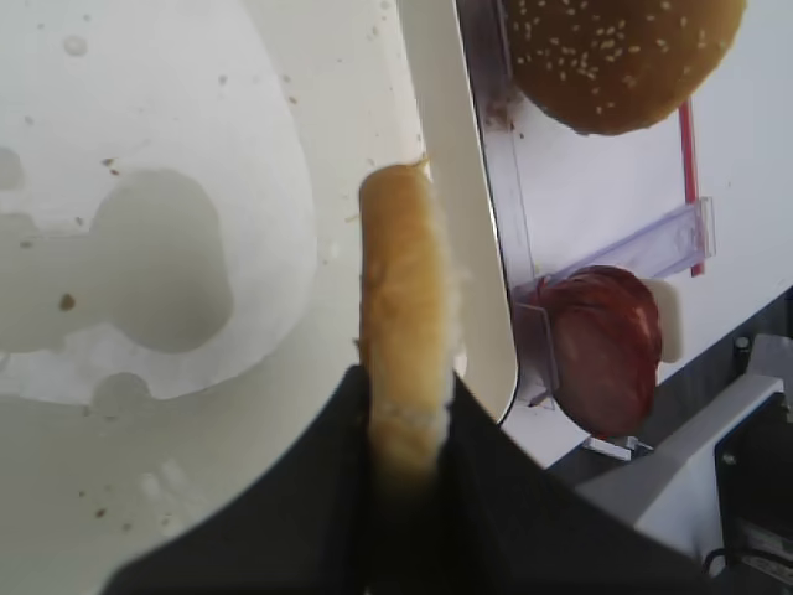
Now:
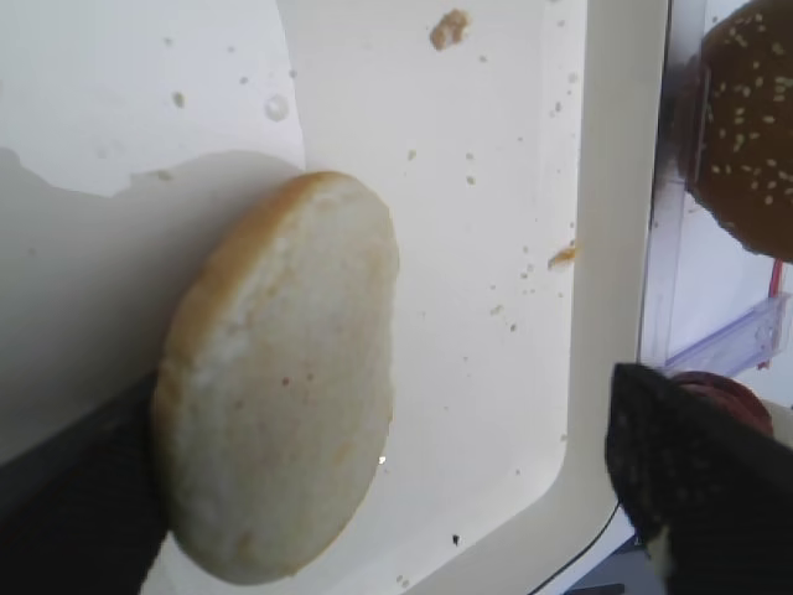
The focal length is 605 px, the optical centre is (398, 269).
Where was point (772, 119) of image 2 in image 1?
[544, 3]
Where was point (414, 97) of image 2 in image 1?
[215, 30]
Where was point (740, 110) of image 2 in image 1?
[522, 3]
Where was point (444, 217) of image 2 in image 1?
[273, 134]
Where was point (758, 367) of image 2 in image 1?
[692, 272]
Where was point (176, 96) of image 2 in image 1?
out of view
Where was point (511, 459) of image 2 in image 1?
hidden
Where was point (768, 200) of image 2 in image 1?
[563, 75]
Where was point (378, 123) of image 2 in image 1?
[183, 54]
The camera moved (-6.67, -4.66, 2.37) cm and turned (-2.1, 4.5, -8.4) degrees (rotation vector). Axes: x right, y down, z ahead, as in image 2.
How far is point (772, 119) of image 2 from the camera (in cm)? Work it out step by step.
In image 1: (544, 3)
Lens distortion: small
Corrected for the turn = (544, 3) rotated by (2.1, -4.5, 8.4) degrees = (535, 2)
Disparity in x = 535 - 772 = -237 px
Pixels from centre = 535 - 398 = 137 px
Depth = (focal length * move right - pixels from centre * move ahead) / disparity = (605 * (-6.67) - 137 * 2.37) / (-237) = (-4035.35 - 324.69) / (-237) = -4360.04 / (-237) = 18.4 cm
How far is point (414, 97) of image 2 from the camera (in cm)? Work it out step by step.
In image 1: (215, 30)
Lens distortion: small
Corrected for the turn = (215, 30) rotated by (2.1, -4.5, 8.4) degrees = (199, -31)
Disparity in x = 199 - 414 = -215 px
Pixels from centre = 199 - 398 = -199 px
Depth = (focal length * move right - pixels from centre * move ahead) / disparity = (605 * (-6.67) - (-199) * 2.37) / (-215) = (-4035.35 - (-471.63)) / (-215) = -3563.72 / (-215) = 16.6 cm
